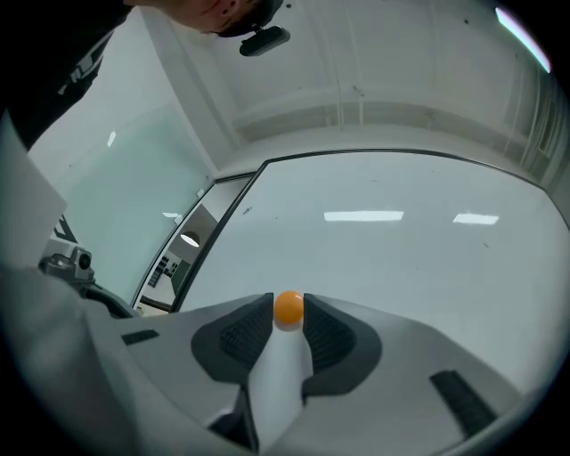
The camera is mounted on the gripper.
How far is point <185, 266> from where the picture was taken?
around 12.0 feet
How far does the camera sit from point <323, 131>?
around 4.9 feet
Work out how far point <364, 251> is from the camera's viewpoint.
around 0.4 feet
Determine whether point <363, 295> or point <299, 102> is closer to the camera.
point <363, 295>
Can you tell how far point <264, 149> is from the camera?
around 5.0 feet
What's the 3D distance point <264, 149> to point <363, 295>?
around 5.9 feet
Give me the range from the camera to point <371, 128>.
around 4.2 feet
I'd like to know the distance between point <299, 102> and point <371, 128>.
around 3.1 feet
